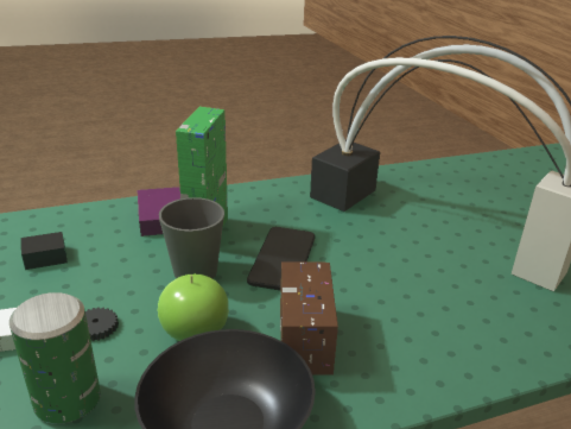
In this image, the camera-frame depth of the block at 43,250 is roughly 85.0 centimetres.
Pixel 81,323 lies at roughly 59.6 centimetres from the camera.
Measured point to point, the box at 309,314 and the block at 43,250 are 39.5 centimetres apart.
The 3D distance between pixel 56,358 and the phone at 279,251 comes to 37.6 centimetres.
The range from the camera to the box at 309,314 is 67.4 centimetres.
